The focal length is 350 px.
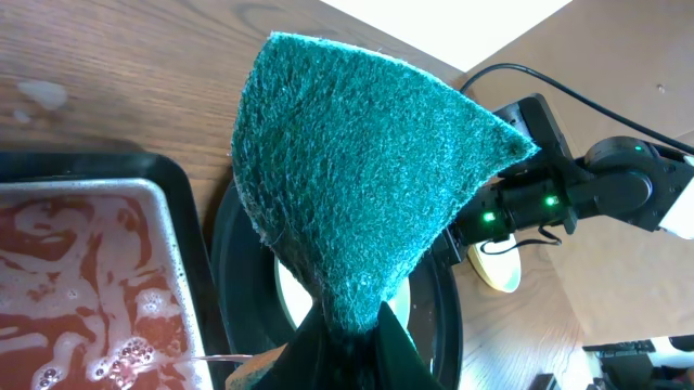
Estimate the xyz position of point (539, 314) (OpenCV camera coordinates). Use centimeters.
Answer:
(39.7, 25.0, 73.4)

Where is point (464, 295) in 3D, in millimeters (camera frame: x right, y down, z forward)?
(181, 157, 556)

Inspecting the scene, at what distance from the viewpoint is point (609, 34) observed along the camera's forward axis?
806 millimetres

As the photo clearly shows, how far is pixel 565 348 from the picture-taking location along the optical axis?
30.12 inches

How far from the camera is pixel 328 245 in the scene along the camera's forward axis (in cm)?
8.1

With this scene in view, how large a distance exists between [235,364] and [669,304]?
0.952 m

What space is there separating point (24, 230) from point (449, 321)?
0.453 meters

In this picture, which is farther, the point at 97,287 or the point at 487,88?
the point at 487,88

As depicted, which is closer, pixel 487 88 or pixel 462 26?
pixel 462 26

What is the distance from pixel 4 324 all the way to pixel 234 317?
0.443 feet

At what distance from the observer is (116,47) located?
1.016 feet

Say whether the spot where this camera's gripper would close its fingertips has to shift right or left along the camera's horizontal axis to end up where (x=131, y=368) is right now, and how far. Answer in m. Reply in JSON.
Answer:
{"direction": "left", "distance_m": 0.137}

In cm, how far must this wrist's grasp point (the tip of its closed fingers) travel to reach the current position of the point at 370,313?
1.8

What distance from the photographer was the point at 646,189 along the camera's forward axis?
27.9cm

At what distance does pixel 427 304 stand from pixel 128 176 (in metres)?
0.379

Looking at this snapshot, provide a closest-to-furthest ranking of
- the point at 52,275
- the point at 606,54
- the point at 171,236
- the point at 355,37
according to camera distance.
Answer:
the point at 52,275 < the point at 171,236 < the point at 355,37 < the point at 606,54

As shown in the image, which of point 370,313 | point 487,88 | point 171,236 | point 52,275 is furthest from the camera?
point 487,88

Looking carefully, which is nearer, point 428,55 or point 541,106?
point 541,106

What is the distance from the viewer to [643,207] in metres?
0.290

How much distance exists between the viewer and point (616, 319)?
32.82 inches

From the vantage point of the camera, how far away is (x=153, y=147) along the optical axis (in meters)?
0.297

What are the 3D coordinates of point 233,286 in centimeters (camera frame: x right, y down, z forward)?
(-9.7, 7.5, 29.2)

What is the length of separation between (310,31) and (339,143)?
1.740ft

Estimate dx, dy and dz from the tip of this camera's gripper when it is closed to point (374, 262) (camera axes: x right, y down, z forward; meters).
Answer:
(0.007, -0.018, -0.014)

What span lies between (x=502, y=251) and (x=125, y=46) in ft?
2.080

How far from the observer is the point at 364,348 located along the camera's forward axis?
0.259 ft

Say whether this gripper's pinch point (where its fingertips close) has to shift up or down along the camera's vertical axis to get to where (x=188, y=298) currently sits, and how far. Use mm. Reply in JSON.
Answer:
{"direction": "down", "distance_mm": 42}
